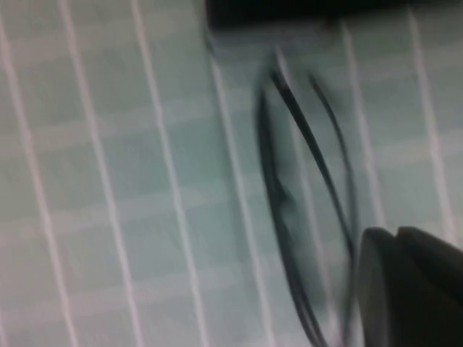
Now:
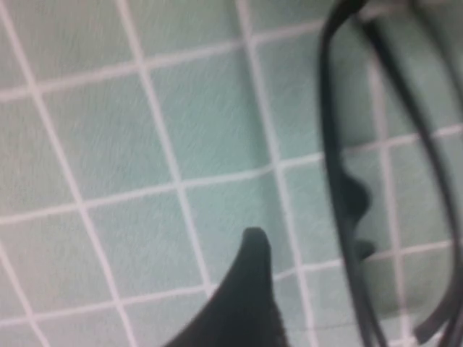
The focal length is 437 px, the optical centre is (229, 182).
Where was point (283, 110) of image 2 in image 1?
[243, 150]
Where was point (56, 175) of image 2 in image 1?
[97, 185]
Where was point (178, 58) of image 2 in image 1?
[181, 116]
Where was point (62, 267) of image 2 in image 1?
[89, 253]
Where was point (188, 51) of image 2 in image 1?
[188, 112]
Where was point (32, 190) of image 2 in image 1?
[79, 195]
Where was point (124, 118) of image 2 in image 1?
[145, 150]
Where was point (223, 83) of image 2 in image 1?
[207, 131]
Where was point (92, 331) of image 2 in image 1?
[102, 307]
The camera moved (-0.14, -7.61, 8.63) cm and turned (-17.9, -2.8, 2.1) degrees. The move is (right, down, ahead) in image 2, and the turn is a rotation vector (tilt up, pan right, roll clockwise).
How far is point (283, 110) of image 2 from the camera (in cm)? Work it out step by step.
In image 1: (243, 150)
Lens distortion: small
Corrected for the turn = (243, 150) rotated by (17.9, 2.8, -2.1) degrees = (263, 3)
Parallax in y = 3 - 110 = -107 px
Pixels from centre = 3 - 182 = -179 px
Depth = (focal length * move down - pixels from centre * move ahead) / parallax = (437 * (-7.61) - (-179) * 8.63) / (-107) = (-3325.57 - (-1544.77)) / (-107) = -1780.8 / (-107) = 16.6 cm
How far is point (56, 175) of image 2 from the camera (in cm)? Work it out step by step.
In image 1: (97, 185)
Lens distortion: small
Corrected for the turn = (97, 185) rotated by (17.9, 2.8, -2.1) degrees = (112, 50)
Parallax in y = 50 - 175 = -125 px
Pixels from centre = 50 - 182 = -132 px
Depth = (focal length * move down - pixels from centre * move ahead) / parallax = (437 * (-7.61) - (-132) * 8.63) / (-125) = (-3325.57 - (-1139.16)) / (-125) = -2186.41 / (-125) = 17.5 cm
